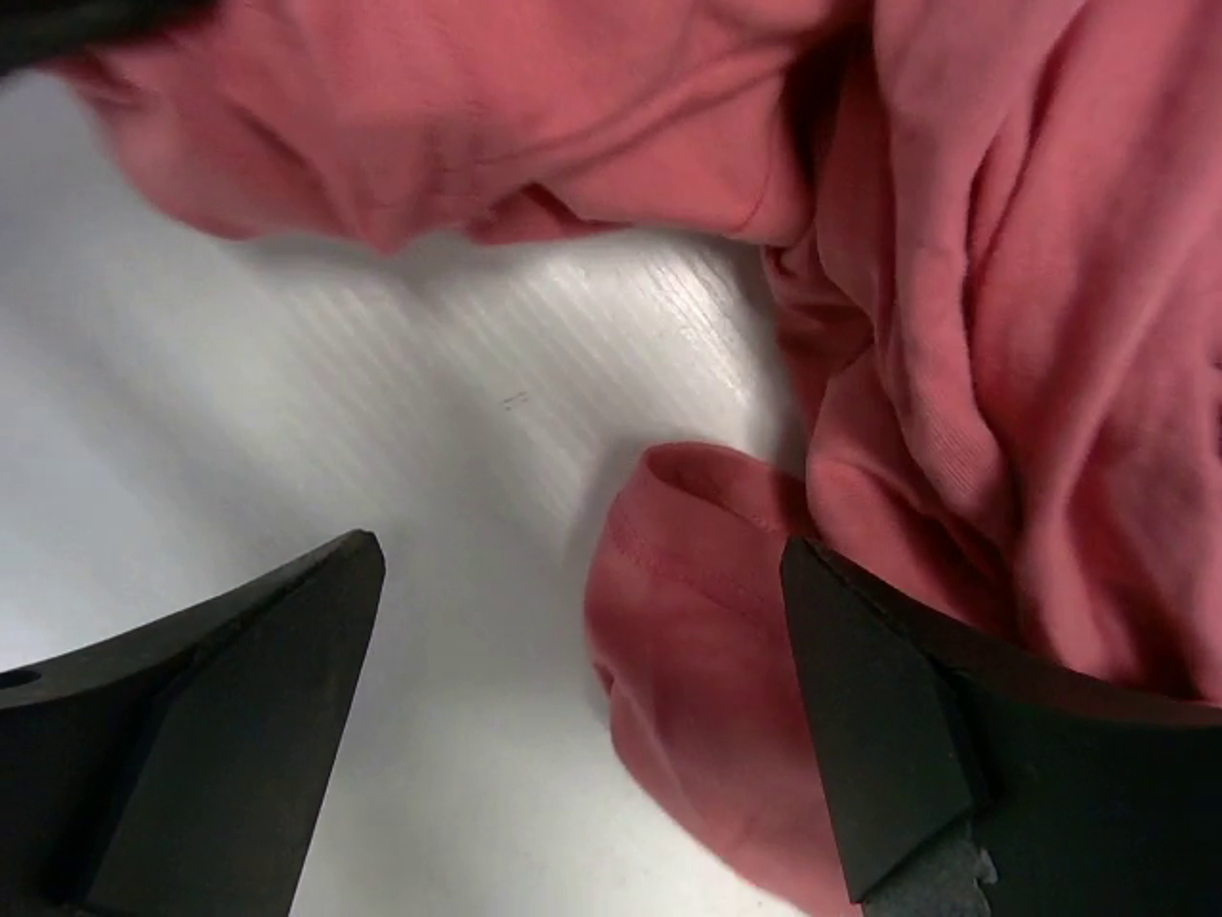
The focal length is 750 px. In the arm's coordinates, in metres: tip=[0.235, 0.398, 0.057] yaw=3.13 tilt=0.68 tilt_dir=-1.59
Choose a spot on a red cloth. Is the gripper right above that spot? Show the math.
Red cloth: at (974, 186)
Spot straight below the gripper: (584, 507)
Error right in the picture ~ 0.058 m
Error up in the picture ~ 0.066 m
Picture right, in the arm's axes = (cos(yaw), sin(yaw)) = (cos(3.13), sin(3.13)) = (-1.000, 0.012)
Picture up, in the arm's axes = (-sin(yaw), cos(yaw)) = (-0.012, -1.000)
Move = error right * picture right + error up * picture up = 0.058 * (-1.000, 0.012) + 0.066 * (-0.012, -1.000) = (-0.059, -0.065) m
Target = tip + move = (0.235, 0.398) + (-0.059, -0.065) = (0.176, 0.333) m
Distance to move = sqrt((-0.059)**2 + (-0.065)**2) = 0.088 m
Lined up (within 0.02 m)? 0.088 >= 0.02, so no
